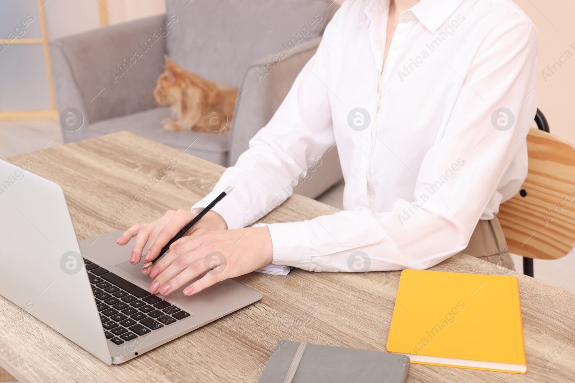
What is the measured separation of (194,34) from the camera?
2.58 metres

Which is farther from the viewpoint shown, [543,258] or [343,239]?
[543,258]

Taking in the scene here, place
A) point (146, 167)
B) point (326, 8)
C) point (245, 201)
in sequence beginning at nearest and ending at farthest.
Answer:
point (245, 201) → point (146, 167) → point (326, 8)

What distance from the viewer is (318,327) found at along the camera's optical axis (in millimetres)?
642

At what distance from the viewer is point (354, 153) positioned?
1.08 metres

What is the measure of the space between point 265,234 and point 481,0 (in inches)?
21.8

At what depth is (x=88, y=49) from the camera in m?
2.32

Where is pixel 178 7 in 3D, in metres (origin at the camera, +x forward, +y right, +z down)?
(2.63, -0.54, -0.92)

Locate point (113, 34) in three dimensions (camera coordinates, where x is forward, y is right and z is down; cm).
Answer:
(243, -80, -72)

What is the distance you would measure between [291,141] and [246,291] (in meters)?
0.46

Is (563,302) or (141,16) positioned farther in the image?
(141,16)

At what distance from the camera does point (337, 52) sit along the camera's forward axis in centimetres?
111

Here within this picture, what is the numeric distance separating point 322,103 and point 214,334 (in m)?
0.63

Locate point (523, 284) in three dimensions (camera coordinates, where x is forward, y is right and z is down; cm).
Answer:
(73, 32, 13)

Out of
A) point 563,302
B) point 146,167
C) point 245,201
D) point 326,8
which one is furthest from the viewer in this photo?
point 326,8

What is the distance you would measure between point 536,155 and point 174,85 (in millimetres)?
1576

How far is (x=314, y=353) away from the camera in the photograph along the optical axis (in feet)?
1.93

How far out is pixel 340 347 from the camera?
60 cm

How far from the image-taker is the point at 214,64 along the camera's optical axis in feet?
8.34

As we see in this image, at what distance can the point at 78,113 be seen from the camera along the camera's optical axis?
89.6 inches

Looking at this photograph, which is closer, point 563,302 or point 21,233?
point 21,233

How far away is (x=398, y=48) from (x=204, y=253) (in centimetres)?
54

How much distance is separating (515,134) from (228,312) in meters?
0.55
